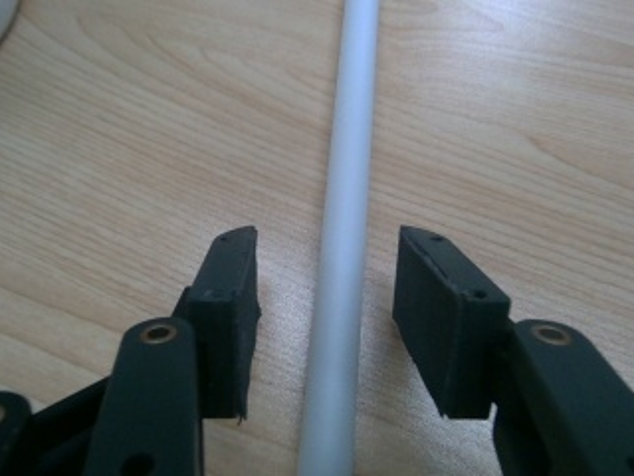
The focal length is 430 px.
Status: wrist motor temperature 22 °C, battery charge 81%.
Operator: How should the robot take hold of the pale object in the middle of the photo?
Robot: Close gently on its left and right sides so it doesn't roll or slip.
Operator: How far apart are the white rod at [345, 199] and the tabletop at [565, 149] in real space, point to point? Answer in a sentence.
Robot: They're about 7.6 cm apart.
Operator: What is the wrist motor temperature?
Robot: The wrist motor temperature is 22 °C.
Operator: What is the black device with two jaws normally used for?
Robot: Grasping and holding objects
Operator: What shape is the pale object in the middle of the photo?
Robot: A long, thin cylinder
